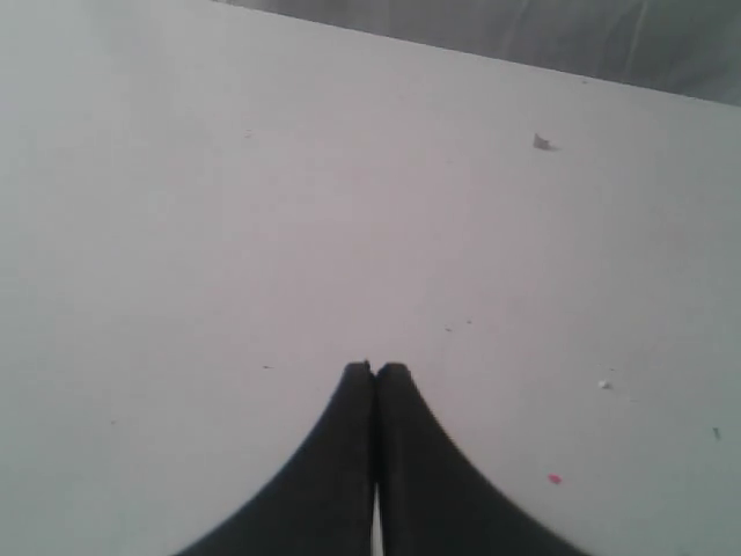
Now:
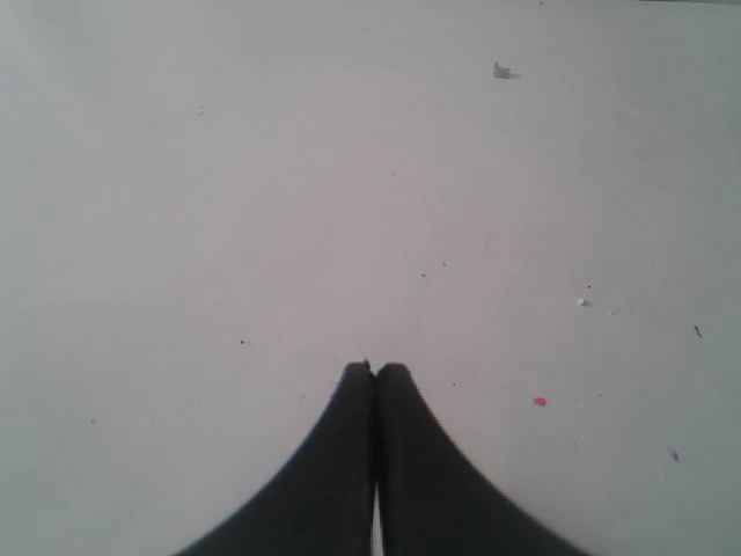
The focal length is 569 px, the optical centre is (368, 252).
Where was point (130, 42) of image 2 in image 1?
[188, 57]
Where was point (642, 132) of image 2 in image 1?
[672, 224]
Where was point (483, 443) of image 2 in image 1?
hidden
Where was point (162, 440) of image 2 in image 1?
[175, 458]
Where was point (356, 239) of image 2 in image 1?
[385, 284]
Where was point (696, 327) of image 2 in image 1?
[715, 430]
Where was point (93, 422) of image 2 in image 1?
[109, 428]
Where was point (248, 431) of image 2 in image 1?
[261, 462]
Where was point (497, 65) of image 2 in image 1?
[537, 136]
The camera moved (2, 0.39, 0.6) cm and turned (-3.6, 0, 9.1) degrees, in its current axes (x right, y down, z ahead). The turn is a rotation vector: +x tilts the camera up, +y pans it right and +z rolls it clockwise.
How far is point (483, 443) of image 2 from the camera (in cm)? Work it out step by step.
Same point in image 1: hidden, so can't triangulate
Estimated depth ≈ 24.9 cm
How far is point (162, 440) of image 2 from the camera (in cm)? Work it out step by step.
Same point in image 1: (175, 458)
Lens distortion: small
With the camera's turn undone = (175, 458) rotated by (3.6, 0, -9.1) degrees = (211, 446)
Disparity in x = 211 − 162 = 49 px
Pixels from centre = 211 − 368 = -157 px
Depth = (focal length × move right − pixels from centre × move ahead) ÷ disparity = (569 × 2 − (-157) × 0.6) ÷ 49 = (1138 − (-94.2)) ÷ 49 = 1232.2 ÷ 49 = 25.1 cm
